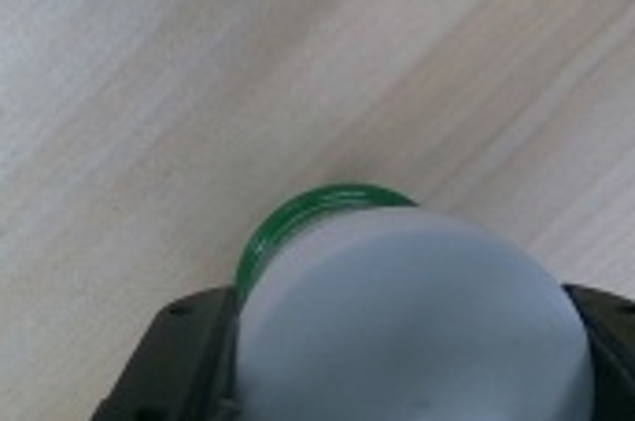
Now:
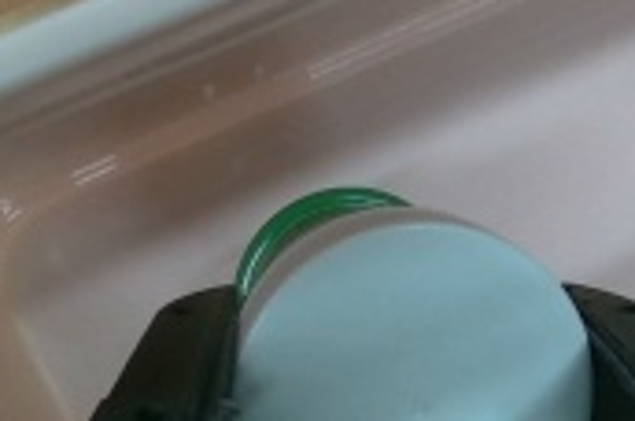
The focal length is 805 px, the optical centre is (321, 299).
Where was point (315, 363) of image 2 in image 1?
moved
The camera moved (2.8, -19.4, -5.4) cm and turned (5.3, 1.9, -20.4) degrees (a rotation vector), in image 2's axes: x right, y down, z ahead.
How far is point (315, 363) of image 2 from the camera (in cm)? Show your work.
Match in image 1: it moved, so can't triangulate
Depth by eye ≈ 8.8 cm
